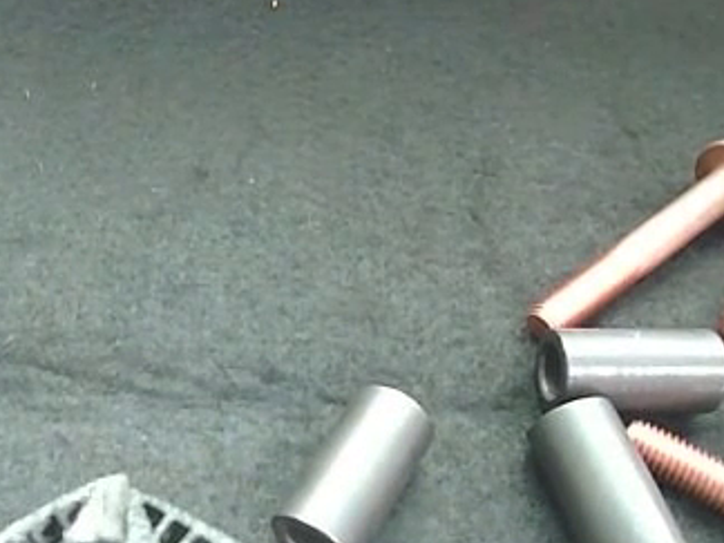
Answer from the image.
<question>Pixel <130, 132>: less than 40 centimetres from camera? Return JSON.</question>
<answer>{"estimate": true}</answer>
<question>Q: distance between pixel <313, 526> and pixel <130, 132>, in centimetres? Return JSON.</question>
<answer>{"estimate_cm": 11.2}</answer>
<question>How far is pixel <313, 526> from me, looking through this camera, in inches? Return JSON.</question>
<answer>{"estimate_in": 6.5}</answer>
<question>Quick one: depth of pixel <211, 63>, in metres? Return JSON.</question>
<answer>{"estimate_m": 0.250}</answer>
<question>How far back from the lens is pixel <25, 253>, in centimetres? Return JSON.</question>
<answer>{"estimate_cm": 21.0}</answer>
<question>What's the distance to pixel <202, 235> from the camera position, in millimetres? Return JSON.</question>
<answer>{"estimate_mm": 219}</answer>
